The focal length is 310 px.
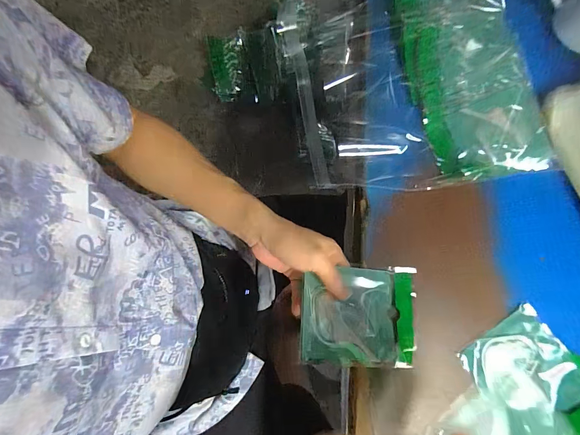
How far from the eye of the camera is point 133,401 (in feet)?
1.094

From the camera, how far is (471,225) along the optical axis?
38.3 centimetres

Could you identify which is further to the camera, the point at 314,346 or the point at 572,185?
the point at 572,185

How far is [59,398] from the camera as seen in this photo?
0.233 m

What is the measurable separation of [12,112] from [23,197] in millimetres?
53

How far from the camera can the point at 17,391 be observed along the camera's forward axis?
201 mm

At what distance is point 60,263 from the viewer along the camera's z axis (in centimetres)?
22.1

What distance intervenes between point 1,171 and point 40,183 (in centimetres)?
2.2

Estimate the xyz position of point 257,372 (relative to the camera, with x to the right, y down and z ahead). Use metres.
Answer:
(-0.055, 0.264, 0.523)

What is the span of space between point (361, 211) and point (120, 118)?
0.300 metres

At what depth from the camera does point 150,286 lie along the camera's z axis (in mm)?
340

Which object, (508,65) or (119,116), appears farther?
(508,65)

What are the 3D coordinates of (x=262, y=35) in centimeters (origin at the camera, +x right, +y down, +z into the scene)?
(-9.2, -60.9, 102.2)

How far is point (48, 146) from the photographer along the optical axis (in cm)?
20.8

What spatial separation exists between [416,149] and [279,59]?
0.788m

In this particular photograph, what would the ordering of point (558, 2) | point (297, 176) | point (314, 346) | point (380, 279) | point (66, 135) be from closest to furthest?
point (66, 135) → point (314, 346) → point (380, 279) → point (558, 2) → point (297, 176)

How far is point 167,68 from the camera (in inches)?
47.80

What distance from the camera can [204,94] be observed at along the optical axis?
116.0cm

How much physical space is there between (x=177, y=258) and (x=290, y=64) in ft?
2.780

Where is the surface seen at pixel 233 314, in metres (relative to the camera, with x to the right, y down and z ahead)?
(-0.095, 0.163, 0.515)

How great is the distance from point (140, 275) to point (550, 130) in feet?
1.679

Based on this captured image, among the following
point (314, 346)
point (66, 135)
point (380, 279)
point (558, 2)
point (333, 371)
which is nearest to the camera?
point (66, 135)

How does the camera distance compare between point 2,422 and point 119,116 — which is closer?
point 2,422
